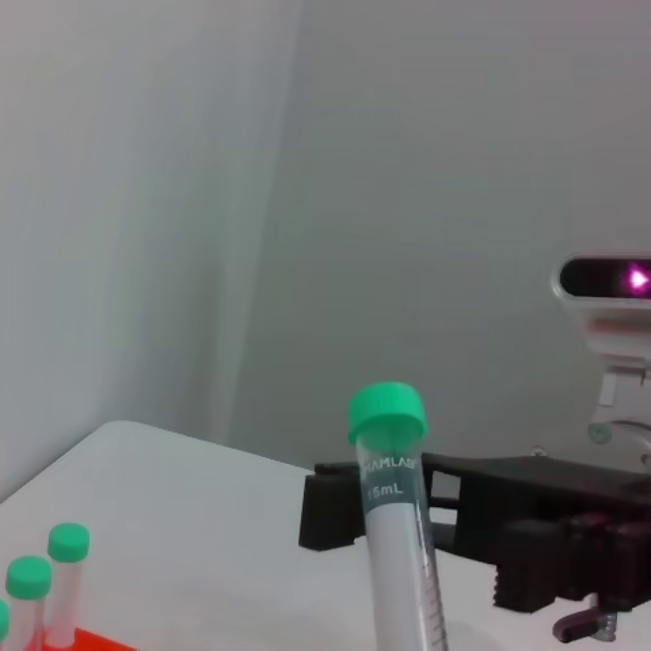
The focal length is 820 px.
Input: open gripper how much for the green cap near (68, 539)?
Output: ~2.3 cm.
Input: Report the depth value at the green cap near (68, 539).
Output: ~49.2 cm.
